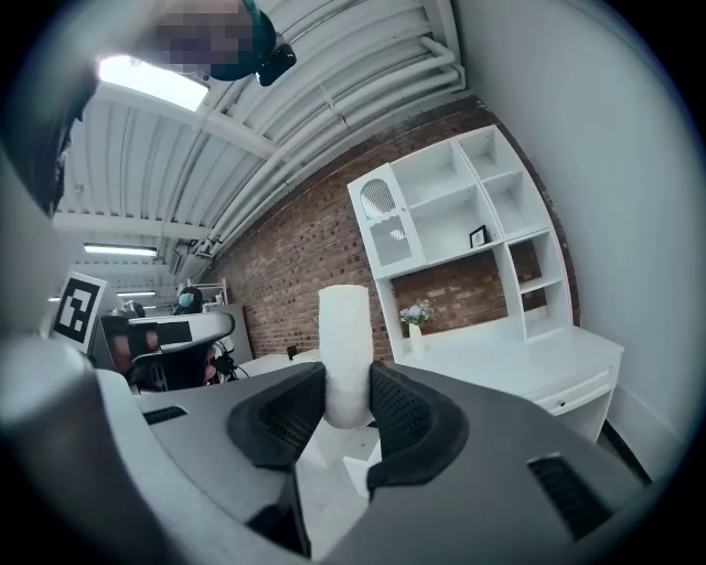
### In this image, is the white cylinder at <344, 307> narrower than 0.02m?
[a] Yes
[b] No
[b]

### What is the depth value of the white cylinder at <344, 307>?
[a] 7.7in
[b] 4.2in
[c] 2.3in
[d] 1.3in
[b]

